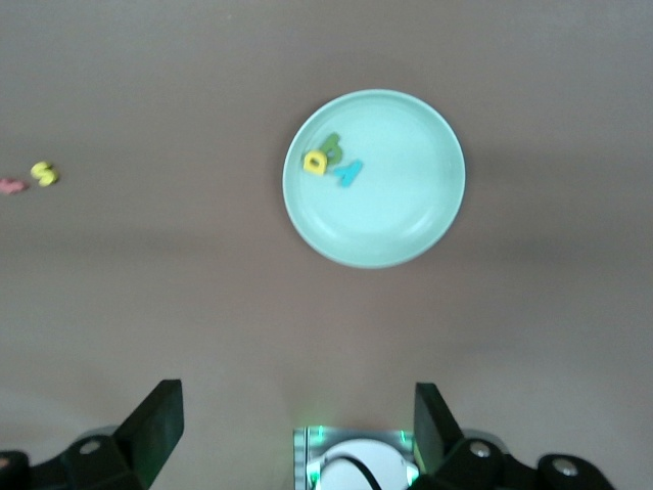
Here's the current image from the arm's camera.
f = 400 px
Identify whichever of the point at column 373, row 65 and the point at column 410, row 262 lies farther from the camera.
point at column 410, row 262

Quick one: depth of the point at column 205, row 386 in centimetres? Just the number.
60.1

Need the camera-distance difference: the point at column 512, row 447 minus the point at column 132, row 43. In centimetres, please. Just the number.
22.8

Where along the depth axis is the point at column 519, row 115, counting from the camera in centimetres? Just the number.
41.8

